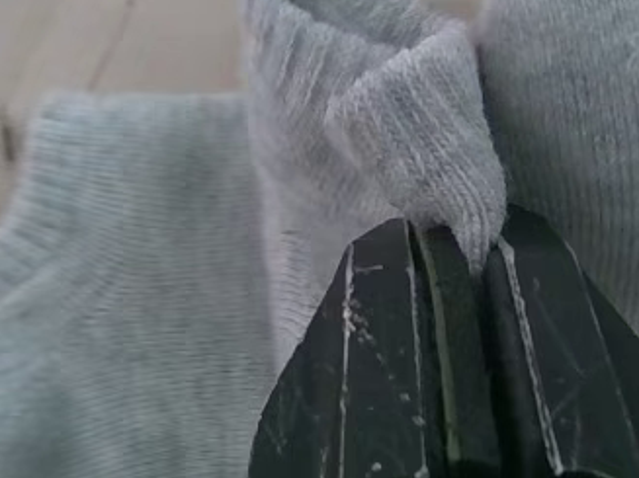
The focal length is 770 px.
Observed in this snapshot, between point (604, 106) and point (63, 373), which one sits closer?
point (604, 106)

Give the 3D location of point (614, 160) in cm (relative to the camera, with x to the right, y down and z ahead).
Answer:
(3.2, -0.9, 8.2)

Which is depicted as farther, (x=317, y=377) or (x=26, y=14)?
(x=26, y=14)

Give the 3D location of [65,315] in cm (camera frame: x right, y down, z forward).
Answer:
(-4.4, 1.3, 13.7)

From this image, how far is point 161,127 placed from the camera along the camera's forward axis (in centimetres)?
14.7

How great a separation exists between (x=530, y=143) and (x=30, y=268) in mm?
96

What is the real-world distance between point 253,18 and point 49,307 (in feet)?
0.224

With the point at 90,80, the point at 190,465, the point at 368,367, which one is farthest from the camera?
the point at 90,80

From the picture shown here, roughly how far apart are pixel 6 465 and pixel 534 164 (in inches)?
3.86

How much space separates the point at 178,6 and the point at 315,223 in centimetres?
9.3

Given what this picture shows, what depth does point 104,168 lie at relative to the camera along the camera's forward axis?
143 mm

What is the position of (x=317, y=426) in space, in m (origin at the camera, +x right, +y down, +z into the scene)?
(0.000, 0.014, 0.060)

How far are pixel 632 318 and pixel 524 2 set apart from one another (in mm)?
40

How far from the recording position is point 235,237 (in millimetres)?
135

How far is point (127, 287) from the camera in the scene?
137 millimetres

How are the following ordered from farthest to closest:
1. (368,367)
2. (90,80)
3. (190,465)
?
1. (90,80)
2. (190,465)
3. (368,367)

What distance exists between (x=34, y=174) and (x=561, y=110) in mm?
101

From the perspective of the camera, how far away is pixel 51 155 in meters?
0.145

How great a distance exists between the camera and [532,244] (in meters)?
0.074

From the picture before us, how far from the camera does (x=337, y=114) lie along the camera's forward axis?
8.7 cm

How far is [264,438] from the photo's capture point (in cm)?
6.2

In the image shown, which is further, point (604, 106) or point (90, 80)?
point (90, 80)

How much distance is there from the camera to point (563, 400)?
2.32 inches
